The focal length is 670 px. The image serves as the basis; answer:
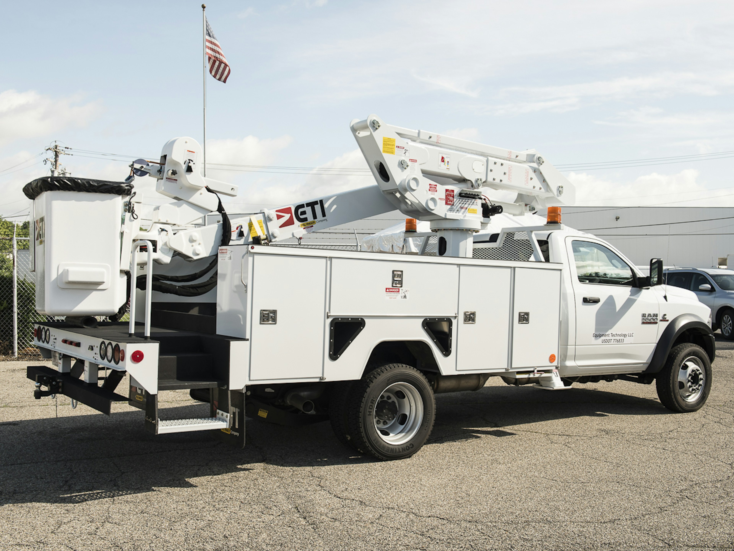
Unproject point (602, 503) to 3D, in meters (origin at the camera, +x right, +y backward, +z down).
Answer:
(1.76, -5.01, 1.70)

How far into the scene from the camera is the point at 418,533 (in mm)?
4348

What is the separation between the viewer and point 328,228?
714 centimetres

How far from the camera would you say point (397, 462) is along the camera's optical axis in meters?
5.96

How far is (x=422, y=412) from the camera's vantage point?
20.1 ft

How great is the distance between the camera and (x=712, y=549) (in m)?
4.20

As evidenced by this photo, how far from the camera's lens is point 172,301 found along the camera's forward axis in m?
6.85

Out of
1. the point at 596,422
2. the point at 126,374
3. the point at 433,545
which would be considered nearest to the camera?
the point at 433,545

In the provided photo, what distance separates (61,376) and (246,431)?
2.14 m

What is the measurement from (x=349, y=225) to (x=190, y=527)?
101 feet

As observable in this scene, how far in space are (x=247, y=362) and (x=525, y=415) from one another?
14.6 ft

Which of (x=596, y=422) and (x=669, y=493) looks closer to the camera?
(x=669, y=493)

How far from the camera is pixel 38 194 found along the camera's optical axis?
533cm

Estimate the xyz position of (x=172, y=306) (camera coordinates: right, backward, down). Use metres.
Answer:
(-1.98, -6.86, 0.32)

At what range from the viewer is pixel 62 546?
4.02m

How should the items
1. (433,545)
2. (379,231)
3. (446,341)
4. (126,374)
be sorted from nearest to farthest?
(433,545), (126,374), (446,341), (379,231)

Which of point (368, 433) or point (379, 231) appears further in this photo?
point (379, 231)

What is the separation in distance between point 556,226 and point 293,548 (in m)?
4.84

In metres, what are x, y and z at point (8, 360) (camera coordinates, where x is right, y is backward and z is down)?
(-6.29, -11.78, 1.48)

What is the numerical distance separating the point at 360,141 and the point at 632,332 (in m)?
3.98

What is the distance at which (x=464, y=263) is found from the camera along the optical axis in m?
6.32

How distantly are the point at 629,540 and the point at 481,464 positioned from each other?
1.85 m
